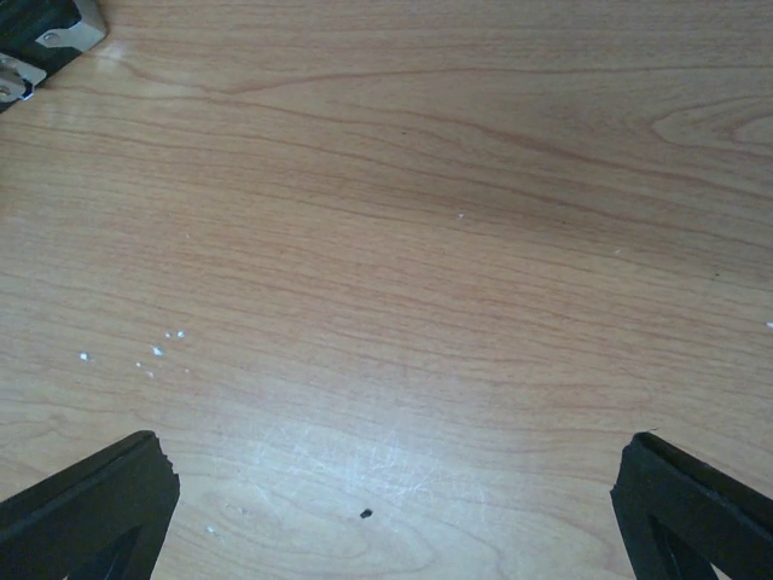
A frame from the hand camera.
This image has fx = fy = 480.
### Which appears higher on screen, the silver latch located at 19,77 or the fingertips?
The silver latch located at 19,77 is higher in the shot.

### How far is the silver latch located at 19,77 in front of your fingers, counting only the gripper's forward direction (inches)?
I'd say 6.1 inches.

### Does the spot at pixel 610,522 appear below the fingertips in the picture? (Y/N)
Y.

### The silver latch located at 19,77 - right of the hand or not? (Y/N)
N

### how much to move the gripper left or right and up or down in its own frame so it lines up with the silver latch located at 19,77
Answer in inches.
Shift 6.6 inches to the left and 2.6 inches up.

